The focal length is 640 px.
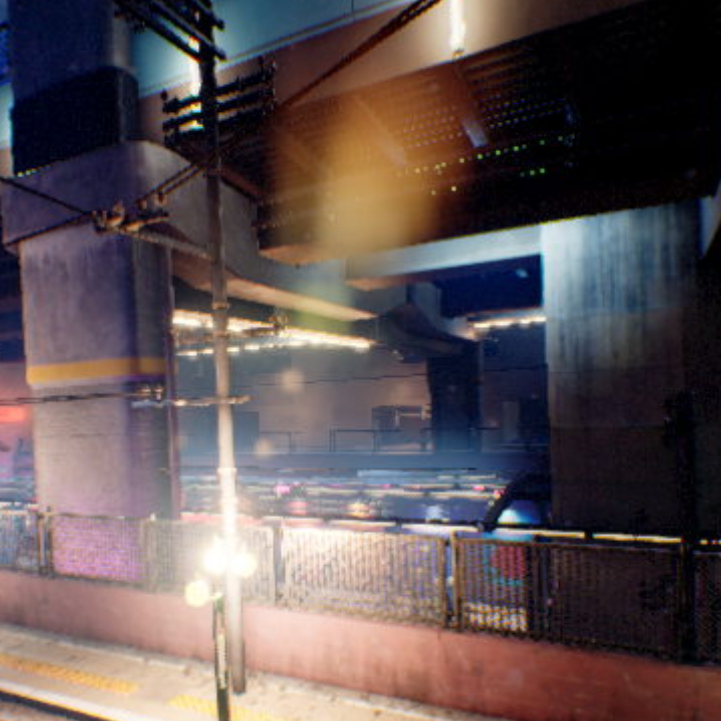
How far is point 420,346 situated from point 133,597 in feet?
80.7

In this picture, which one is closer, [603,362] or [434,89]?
[434,89]

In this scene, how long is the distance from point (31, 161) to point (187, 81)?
12.8 feet

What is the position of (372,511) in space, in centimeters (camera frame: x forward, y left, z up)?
(3297, -46, -786)

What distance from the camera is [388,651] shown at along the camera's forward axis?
8.44 meters

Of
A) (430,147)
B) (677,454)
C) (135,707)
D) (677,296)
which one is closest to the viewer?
(135,707)

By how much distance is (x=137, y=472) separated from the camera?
40.5 ft

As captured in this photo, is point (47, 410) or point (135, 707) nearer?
point (135, 707)

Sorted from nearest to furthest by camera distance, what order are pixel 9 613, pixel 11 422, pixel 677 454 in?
1. pixel 677 454
2. pixel 9 613
3. pixel 11 422

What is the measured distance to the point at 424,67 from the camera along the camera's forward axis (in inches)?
437

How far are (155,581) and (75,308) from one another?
6152 mm

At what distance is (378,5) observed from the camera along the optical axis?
37.5 ft

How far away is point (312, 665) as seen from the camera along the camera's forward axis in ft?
29.0

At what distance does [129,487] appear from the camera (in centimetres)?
1232

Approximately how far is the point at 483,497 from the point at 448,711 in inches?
510

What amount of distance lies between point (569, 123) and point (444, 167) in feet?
8.12

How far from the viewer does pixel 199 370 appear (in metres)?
63.6

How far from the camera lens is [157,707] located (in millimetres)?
8031

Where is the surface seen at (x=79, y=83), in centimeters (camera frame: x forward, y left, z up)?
(1297, 578, 560)

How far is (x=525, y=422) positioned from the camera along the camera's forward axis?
5831 centimetres

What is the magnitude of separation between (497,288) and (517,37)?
67.1ft

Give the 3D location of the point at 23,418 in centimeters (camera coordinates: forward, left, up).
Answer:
(4432, 2499, -429)

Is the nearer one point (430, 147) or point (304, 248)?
point (430, 147)
